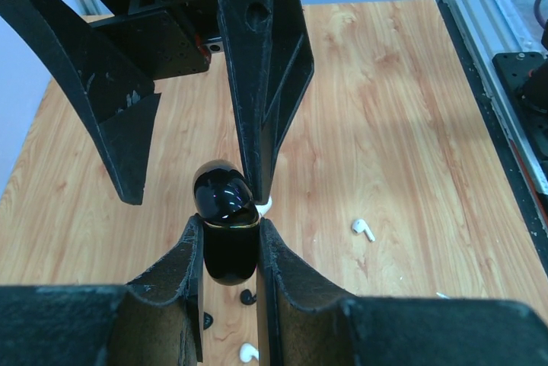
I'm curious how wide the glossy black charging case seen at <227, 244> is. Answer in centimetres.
2.1
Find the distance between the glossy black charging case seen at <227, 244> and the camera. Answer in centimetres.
12.1
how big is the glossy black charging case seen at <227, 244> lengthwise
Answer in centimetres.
4.8
